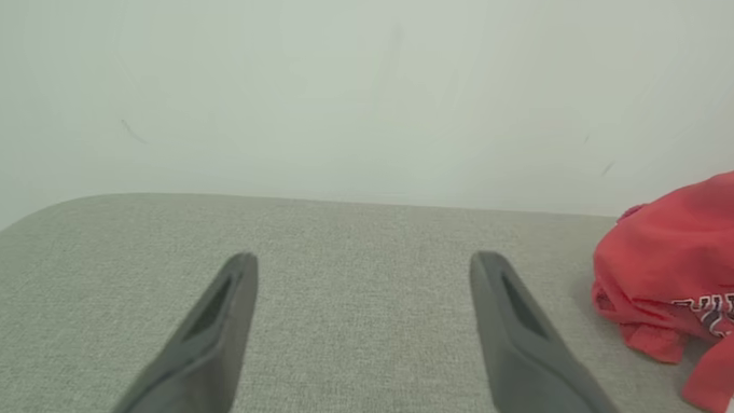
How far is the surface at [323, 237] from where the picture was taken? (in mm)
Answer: The depth is 412 mm.
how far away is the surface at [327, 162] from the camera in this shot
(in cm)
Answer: Roughly 64.8 cm.
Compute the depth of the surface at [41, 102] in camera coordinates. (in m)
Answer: Roughly 0.629 m from the viewpoint.
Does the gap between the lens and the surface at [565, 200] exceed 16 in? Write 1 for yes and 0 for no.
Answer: 1
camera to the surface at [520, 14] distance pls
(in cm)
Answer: 58.8 cm from the camera.
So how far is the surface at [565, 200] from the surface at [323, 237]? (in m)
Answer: Best guess: 0.377 m.
